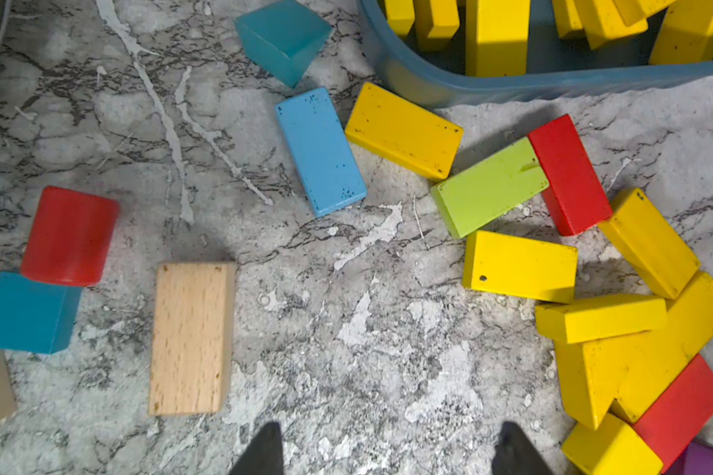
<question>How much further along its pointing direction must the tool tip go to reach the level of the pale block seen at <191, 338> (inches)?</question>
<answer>roughly 3.0in</answer>
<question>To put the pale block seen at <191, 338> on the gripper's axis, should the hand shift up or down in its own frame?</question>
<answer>down</answer>
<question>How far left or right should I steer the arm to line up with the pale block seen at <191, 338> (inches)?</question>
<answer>3.2in to the left</answer>
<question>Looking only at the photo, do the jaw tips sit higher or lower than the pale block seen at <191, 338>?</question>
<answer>lower</answer>
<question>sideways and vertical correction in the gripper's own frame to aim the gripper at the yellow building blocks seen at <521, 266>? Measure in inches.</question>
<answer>2.9in to the right, then 1.8in down</answer>
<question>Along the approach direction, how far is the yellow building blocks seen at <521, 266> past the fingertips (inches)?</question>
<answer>roughly 5.0in</answer>
